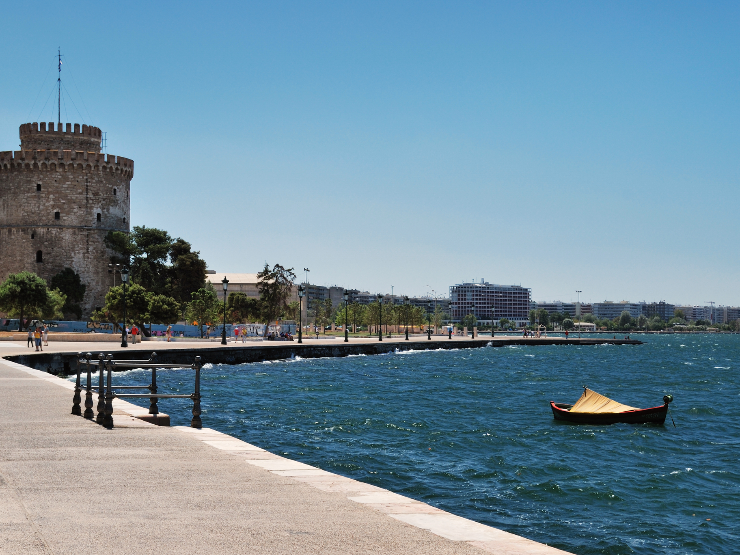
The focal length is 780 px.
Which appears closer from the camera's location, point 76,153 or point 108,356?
point 108,356

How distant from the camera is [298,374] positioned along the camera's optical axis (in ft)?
140

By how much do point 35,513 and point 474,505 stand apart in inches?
332

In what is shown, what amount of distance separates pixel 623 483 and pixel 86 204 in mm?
70971

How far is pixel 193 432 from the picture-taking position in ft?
40.4

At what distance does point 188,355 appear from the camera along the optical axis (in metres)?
43.9

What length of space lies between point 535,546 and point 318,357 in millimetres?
53685

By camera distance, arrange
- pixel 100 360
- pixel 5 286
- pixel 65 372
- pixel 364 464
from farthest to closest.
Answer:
pixel 5 286
pixel 65 372
pixel 364 464
pixel 100 360

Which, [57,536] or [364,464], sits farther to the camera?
[364,464]

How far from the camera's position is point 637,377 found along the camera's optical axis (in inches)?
2032

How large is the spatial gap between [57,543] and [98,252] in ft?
255

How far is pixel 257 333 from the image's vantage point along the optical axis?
78155mm

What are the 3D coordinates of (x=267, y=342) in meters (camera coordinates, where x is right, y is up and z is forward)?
(-8.53, -5.40, 64.35)

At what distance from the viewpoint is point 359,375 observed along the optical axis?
44.1 meters

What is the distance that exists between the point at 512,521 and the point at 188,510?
701 cm

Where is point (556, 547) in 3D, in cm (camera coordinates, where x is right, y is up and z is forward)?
(275, -399, 1147)

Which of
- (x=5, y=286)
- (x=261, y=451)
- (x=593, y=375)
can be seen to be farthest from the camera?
(x=5, y=286)

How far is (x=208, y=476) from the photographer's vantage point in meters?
8.47

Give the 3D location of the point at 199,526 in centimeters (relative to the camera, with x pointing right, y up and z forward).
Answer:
(-137, -200, 621)

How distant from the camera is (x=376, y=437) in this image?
67.8ft

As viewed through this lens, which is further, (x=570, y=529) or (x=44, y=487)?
(x=570, y=529)

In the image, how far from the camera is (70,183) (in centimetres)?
7685

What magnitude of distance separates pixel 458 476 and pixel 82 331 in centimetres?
5669
